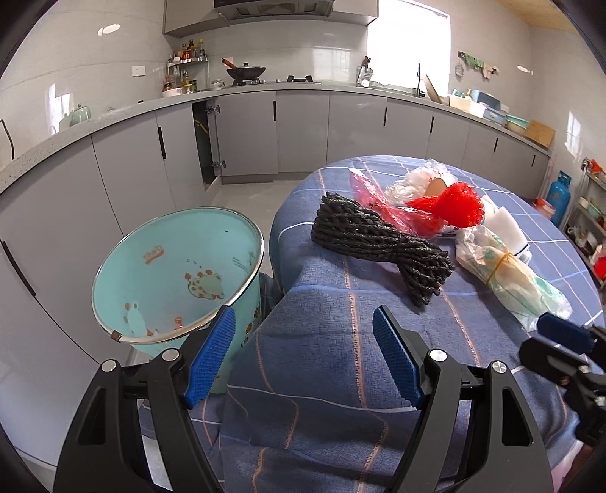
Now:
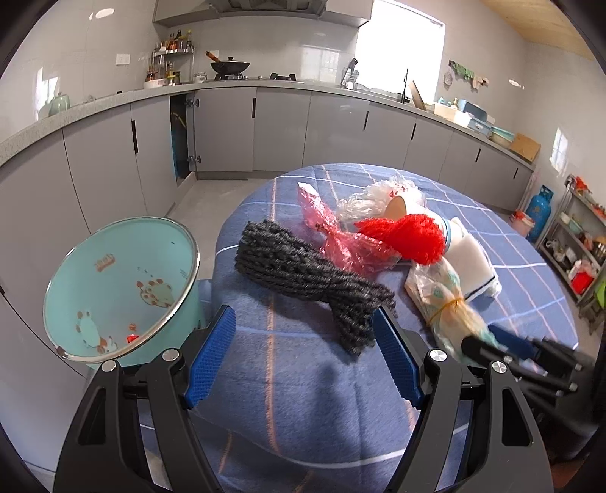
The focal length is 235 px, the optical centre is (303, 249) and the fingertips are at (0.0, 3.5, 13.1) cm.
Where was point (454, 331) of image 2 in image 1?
[510, 280]
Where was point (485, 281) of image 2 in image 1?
[521, 248]
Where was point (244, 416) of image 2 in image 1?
[333, 369]
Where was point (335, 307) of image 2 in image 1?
[404, 263]
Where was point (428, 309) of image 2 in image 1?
[482, 271]
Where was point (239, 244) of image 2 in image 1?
[319, 212]
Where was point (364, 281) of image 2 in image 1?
[425, 241]
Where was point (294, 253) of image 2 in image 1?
[367, 217]
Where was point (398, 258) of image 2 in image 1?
[444, 230]
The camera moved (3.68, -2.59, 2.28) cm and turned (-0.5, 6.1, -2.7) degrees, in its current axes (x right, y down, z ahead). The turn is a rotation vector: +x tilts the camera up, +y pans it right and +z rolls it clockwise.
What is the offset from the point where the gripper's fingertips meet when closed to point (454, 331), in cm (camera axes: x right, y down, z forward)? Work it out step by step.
Same point in image 1: (510, 280)
Lens distortion: too large to triangulate
Depth ≈ 15.3 cm
Right of the camera ≈ 12.2 cm
Down from the camera ≈ 6.6 cm
Offset = (right, down, depth) - fingertips = (12.2, 6.6, 15.3) - (0.0, 3.5, 13.1) = (12.2, 3.1, 2.2) cm
Is that point where the fingertips would close? no
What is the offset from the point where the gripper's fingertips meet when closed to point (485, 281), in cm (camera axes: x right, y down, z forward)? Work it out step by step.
Same point in image 1: (521, 248)
Lens distortion: too large to triangulate
Depth ≈ 16.9 cm
Right of the camera ≈ 17.0 cm
Down from the camera ≈ 3.0 cm
Offset = (right, down, depth) - fingertips = (17.0, 3.0, 16.9) - (0.0, 3.5, 13.1) = (17.0, -0.5, 3.8) cm
Is that point where the fingertips would close? no
